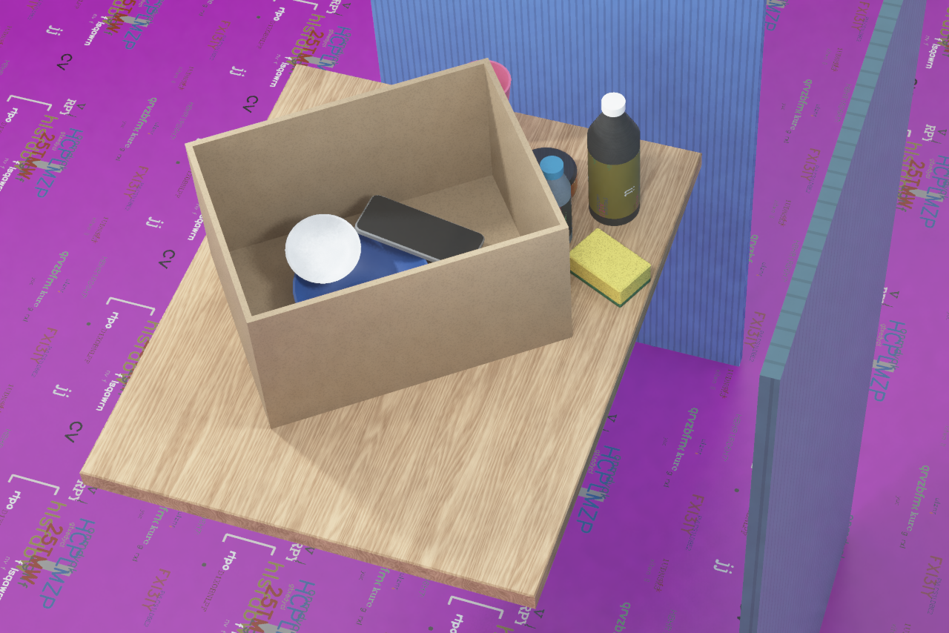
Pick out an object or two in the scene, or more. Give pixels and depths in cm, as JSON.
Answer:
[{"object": "bottle", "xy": [614, 164], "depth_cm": 286.1}, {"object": "bowl", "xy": [322, 248], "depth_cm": 289.2}]

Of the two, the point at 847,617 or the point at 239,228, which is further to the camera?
the point at 847,617

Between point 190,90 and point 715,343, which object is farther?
point 190,90

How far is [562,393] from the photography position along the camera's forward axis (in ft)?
9.195

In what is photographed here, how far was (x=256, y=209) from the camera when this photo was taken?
2920 mm

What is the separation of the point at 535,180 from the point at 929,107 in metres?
1.674

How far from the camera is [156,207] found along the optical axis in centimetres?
416.8

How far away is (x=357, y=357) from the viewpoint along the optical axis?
2740 mm

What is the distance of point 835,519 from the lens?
329.6 cm

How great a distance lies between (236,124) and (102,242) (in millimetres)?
360

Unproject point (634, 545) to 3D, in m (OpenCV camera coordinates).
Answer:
(0.262, 0.375, 3.673)

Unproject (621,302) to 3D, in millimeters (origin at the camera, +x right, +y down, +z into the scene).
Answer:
(188, -19, 2870)

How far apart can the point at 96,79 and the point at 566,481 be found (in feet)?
6.470

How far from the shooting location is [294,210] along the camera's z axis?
2946 millimetres

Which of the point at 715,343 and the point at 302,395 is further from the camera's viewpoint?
the point at 715,343

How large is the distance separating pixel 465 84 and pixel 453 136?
3.67 inches

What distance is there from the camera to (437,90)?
9.383 feet

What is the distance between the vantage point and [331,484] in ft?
8.988
